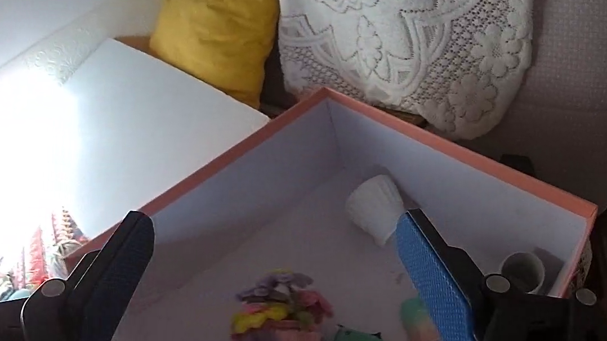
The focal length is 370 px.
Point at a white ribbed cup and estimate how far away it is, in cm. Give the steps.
Pixel: (376, 210)
Endpoints: (359, 228), (396, 186)
Size in pixels = sqrt((396 - 359)^2 + (228 - 186)^2) = 56 px
True size ≈ 6.1 cm
Depth = focal length * true size / size in pixels = 370 * 6.1 / 56 = 40.3 cm
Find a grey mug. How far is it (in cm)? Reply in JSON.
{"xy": [523, 272], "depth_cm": 23.0}
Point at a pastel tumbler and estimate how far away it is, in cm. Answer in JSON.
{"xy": [424, 334], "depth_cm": 25.9}
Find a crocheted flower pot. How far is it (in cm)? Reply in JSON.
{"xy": [280, 337], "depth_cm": 24.8}
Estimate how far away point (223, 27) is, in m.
0.589
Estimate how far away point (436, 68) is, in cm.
43.0
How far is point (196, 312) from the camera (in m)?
0.360
